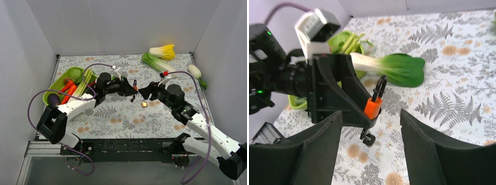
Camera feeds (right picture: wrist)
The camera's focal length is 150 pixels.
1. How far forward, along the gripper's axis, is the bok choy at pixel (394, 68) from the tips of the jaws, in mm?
approx. 264 mm
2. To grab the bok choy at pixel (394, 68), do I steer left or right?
right
